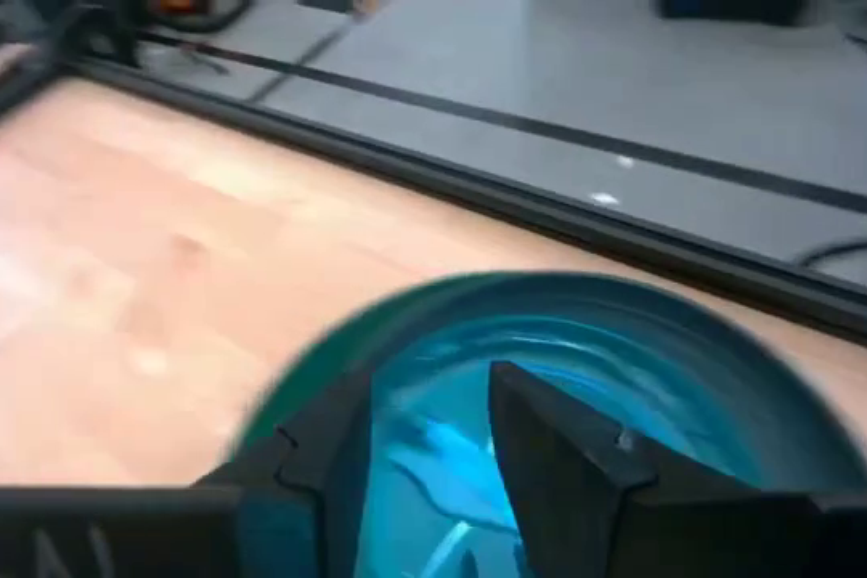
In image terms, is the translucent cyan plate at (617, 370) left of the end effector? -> No
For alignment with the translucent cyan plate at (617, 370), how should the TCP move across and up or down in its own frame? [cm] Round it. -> 8 centimeters to the right, 5 centimeters down
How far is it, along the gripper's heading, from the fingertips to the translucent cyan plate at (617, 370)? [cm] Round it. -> 9 centimeters
